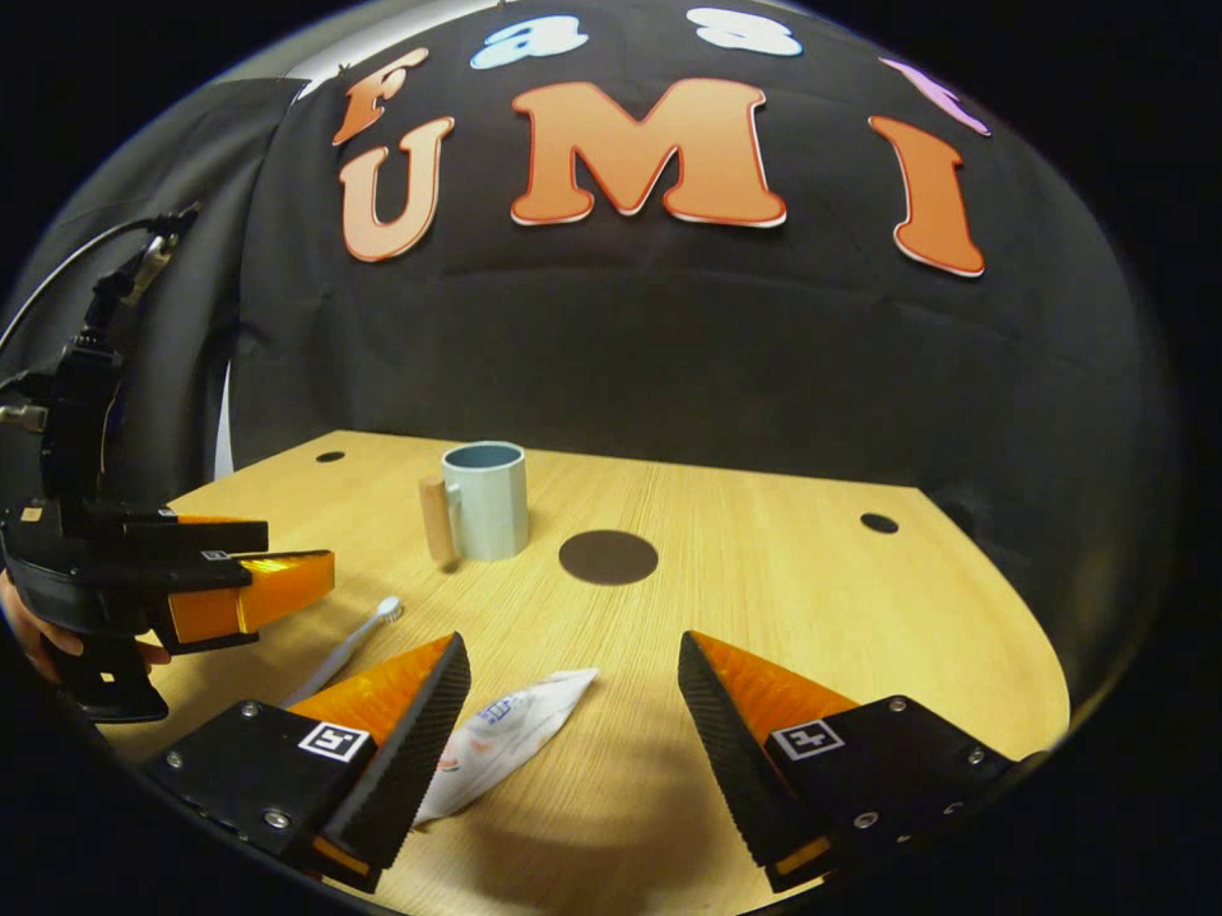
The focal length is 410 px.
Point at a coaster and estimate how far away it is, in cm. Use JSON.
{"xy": [608, 557], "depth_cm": 36.5}
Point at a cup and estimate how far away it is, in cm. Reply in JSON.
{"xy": [486, 500], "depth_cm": 34.0}
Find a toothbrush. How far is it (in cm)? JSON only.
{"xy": [343, 649], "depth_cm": 23.3}
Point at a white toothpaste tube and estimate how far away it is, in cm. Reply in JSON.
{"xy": [502, 743], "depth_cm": 16.9}
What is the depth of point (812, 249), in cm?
36.0
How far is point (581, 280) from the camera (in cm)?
49.7
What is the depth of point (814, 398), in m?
0.461
